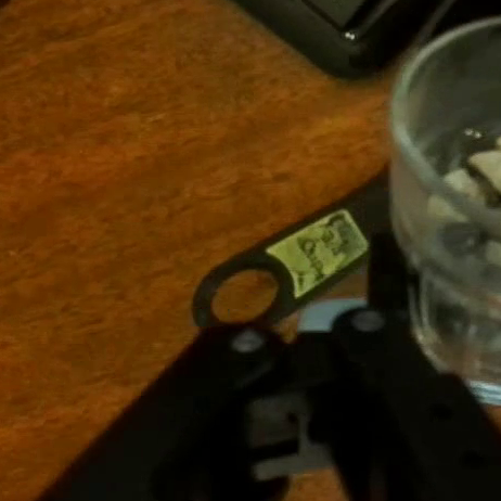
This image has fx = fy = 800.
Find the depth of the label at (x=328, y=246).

The label at (x=328, y=246) sits about 22.3 centimeters away.

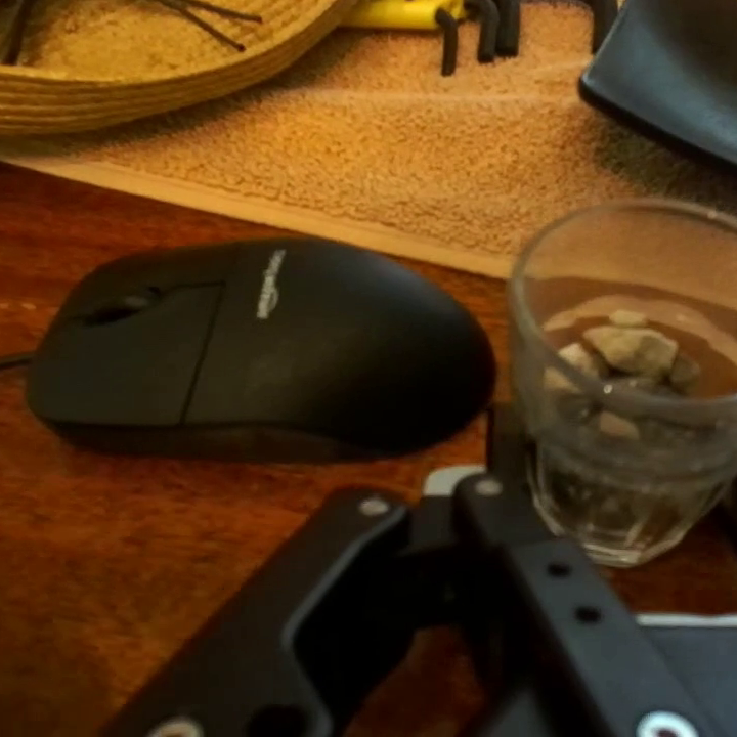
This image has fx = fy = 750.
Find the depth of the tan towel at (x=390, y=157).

The tan towel at (x=390, y=157) sits about 24.6 centimeters away.

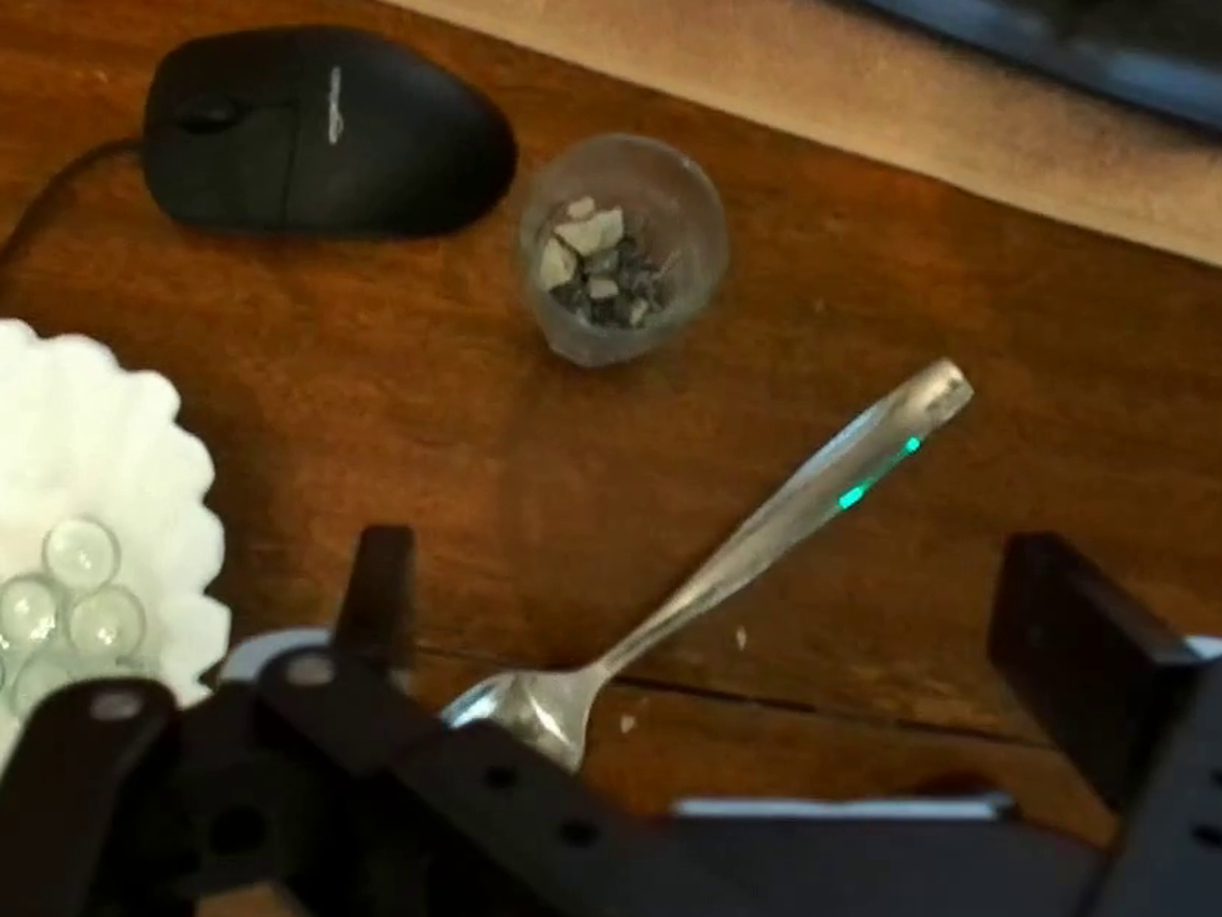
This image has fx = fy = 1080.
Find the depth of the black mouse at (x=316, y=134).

The black mouse at (x=316, y=134) sits about 29.6 centimeters away.

